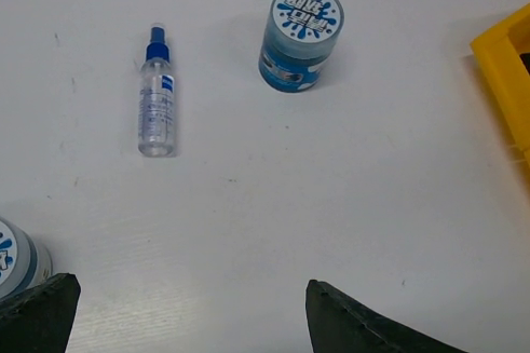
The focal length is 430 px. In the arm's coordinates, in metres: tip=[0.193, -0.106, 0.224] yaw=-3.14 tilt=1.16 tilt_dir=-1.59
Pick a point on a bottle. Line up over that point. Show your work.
Bottle: pixel (157, 106)
Going straight down, the gripper lands at: (187, 329)
Error right in the picture ≈ -0.031 m
Error up in the picture ≈ 0.191 m
Picture right, in the arm's axes = (cos(yaw), sin(yaw)) = (cos(-3.14), sin(-3.14)) = (-1.000, -0.002)
Picture up, in the arm's axes = (-sin(yaw), cos(yaw)) = (0.002, -1.000)
Move = error right · picture right + error up · picture up = -0.031 · (-1.000, -0.002) + 0.191 · (0.002, -1.000) = (0.031, -0.191) m
New position = tip + move = (0.193, -0.106) + (0.031, -0.191) = (0.224, -0.297) m
Length of the move = √(0.031² + (-0.191)²) = 0.193 m
Already lined up (within 0.02 m)? 0.193 ≥ 0.02, so no
